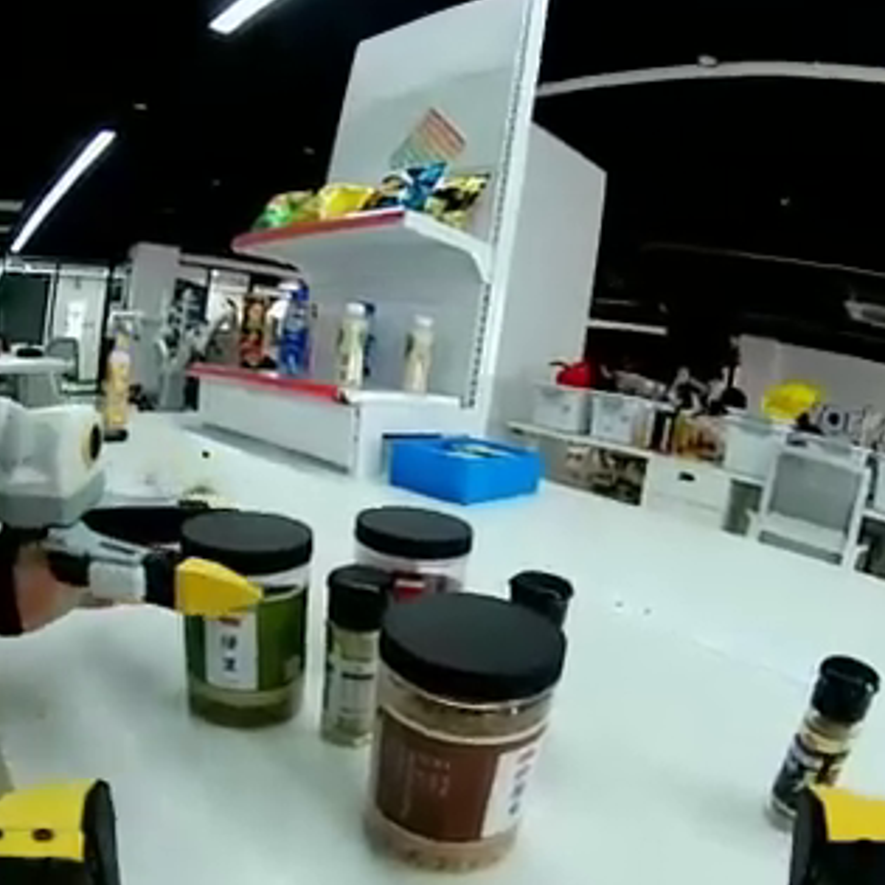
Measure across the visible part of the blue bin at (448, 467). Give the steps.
Real size: about 30.1 cm
Opposite edges: (391, 470), (540, 470)
Size in pixels = 540 - 391 = 149 px
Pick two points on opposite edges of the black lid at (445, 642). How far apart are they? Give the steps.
Real size: about 7.7 cm
Opposite edges: (382, 632), (562, 662)
Size in pixels = sqrt((562 - 382)^2 + (662 - 632)^2) = 182 px
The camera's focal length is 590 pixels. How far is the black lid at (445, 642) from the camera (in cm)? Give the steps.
Depth = focal length * real size / size in pixels = 590 * 7.7 / 182 = 25.0 cm
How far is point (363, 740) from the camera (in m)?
0.350
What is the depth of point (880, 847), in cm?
6.5
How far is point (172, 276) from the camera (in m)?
5.806
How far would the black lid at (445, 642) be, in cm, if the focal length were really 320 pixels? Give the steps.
Depth = focal length * real size / size in pixels = 320 * 7.7 / 182 = 13.5 cm
